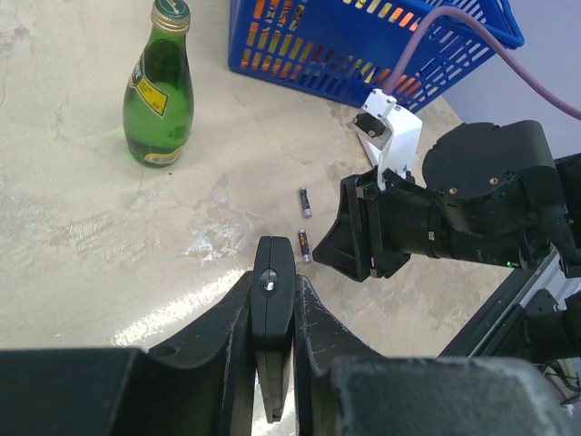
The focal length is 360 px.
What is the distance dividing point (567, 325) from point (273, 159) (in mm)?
451

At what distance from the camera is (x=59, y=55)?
1.365 feet

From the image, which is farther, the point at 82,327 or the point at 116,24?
the point at 116,24

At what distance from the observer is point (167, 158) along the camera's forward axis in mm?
387

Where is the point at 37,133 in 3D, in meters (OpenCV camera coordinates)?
(-0.273, -0.092, 0.369)

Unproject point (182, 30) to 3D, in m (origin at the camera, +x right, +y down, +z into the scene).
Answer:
(-0.089, -0.149, 0.274)

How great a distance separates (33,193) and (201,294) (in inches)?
7.56

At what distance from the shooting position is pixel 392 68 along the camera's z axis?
1.686ft

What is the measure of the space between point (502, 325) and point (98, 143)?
586mm

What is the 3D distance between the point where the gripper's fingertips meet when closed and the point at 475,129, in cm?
15.9

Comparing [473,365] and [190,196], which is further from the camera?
[190,196]

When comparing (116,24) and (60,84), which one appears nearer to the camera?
(60,84)

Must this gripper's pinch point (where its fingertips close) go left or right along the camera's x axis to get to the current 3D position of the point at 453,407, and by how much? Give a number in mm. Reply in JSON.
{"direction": "right", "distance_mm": 22}

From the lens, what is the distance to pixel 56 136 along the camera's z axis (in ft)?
1.23

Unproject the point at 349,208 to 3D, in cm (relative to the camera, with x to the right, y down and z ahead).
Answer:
(4.8, -1.1, 32.0)

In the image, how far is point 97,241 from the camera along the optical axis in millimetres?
348

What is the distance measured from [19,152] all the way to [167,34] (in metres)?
0.21

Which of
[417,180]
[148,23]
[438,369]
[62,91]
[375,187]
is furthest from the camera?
[417,180]

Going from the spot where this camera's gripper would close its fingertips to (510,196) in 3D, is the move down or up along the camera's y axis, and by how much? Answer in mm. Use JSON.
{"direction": "up", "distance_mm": 39}

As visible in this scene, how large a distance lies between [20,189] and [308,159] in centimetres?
33.5

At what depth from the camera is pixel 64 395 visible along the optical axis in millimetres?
30

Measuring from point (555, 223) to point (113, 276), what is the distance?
0.36 meters

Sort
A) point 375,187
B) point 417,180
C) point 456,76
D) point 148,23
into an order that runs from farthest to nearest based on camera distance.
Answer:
point 417,180 → point 456,76 → point 148,23 → point 375,187

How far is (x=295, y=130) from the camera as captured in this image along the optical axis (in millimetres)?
520

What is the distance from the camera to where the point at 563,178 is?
24.1 cm

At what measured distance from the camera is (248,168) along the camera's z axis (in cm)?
45.8

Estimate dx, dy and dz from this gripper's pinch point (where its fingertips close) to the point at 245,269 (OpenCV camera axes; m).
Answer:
(-0.049, 0.030, 0.251)
